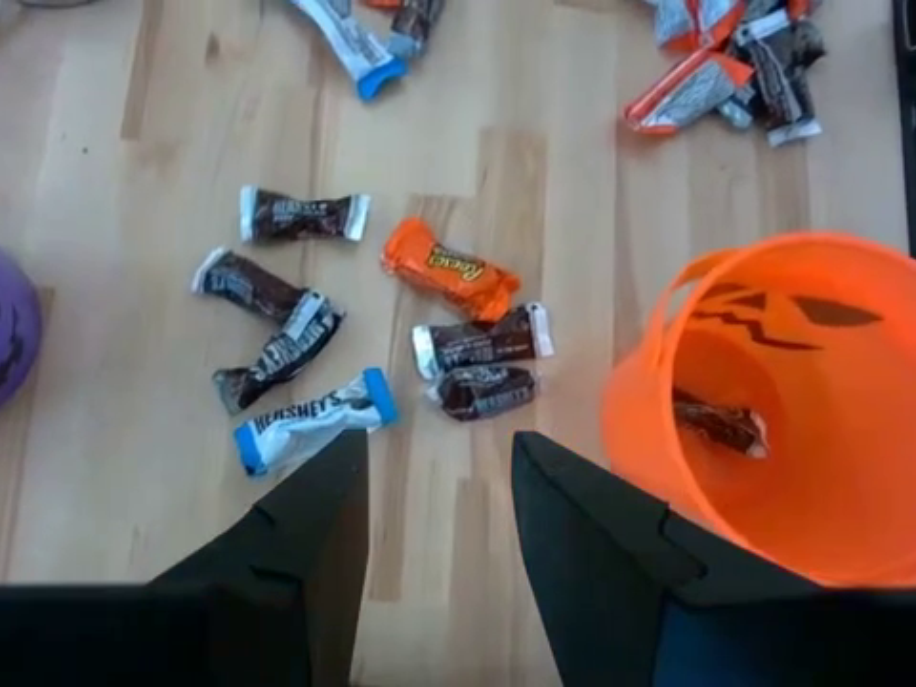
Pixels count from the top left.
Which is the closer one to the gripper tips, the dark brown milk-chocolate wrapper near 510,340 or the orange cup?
The dark brown milk-chocolate wrapper.

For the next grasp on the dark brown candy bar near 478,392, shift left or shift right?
Right.

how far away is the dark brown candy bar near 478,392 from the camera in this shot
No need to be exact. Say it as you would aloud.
Thirteen inches.

